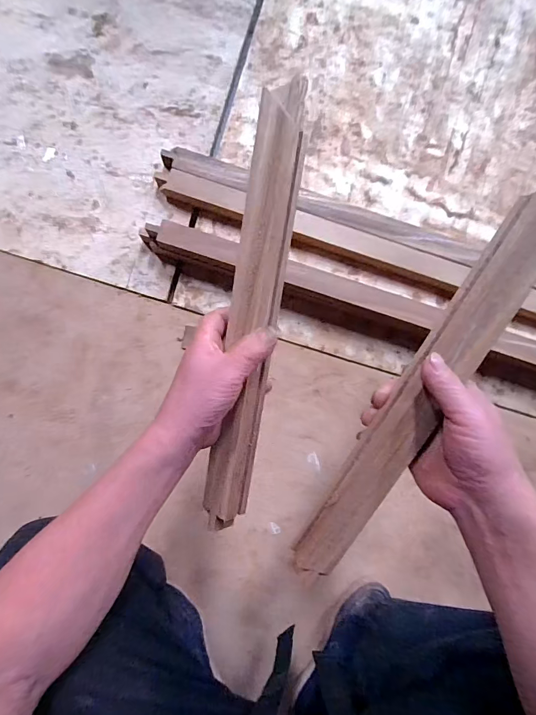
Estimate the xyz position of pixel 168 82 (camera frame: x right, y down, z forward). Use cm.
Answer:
(-17.2, -45.0, 68.4)

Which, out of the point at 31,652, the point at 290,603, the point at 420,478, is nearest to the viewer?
the point at 31,652

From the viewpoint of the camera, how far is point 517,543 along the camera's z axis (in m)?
0.253

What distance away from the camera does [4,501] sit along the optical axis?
0.581 meters

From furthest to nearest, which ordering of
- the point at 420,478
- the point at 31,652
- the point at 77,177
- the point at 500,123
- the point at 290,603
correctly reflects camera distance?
the point at 500,123 > the point at 77,177 > the point at 290,603 > the point at 420,478 > the point at 31,652

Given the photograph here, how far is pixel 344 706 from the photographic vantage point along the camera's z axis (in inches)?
14.01

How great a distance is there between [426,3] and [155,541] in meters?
1.028

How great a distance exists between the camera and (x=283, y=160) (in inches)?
12.86

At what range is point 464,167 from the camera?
71.4 cm

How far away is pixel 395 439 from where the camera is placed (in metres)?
0.303

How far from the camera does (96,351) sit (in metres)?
0.631

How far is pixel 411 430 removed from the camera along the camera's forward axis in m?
0.304

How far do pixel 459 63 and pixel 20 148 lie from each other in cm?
75.7

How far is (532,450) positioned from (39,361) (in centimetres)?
86.9

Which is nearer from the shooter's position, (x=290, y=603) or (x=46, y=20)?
(x=290, y=603)

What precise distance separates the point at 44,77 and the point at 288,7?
0.427 meters

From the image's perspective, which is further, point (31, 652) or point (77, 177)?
point (77, 177)

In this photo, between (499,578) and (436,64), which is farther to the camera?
(436,64)

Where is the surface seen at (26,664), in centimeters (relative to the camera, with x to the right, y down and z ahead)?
(-17.0, 21.6, 21.8)

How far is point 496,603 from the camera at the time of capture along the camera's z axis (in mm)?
266

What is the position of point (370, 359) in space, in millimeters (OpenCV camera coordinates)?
(174, 13, 659)

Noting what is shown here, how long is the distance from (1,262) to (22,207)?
3.90 inches

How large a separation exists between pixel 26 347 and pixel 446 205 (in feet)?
2.484
